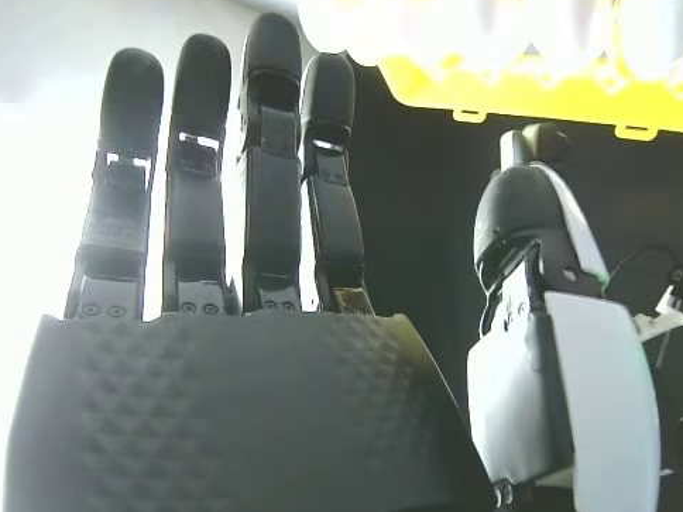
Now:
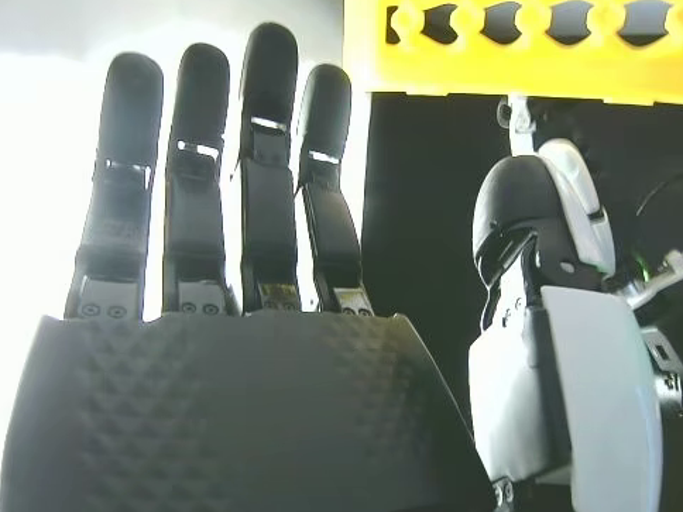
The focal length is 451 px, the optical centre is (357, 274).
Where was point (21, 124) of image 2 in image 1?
out of view
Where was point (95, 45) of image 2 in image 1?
[40, 88]
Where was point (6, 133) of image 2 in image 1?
out of view
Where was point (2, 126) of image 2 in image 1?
out of view
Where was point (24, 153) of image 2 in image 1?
out of view
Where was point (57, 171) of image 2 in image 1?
out of view
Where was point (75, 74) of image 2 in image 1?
[15, 119]
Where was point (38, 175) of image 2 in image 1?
out of view
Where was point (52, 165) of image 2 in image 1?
out of view
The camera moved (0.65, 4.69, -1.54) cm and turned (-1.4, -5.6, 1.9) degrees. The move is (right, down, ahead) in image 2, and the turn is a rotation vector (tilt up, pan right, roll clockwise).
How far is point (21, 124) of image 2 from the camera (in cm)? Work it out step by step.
Same point in image 1: out of view, so can't triangulate
Depth by eye ≈ 31.7 cm
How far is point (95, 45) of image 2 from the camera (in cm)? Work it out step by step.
Same point in image 1: (40, 88)
Lens distortion: too large to triangulate
Depth by eye ≈ 34.5 cm
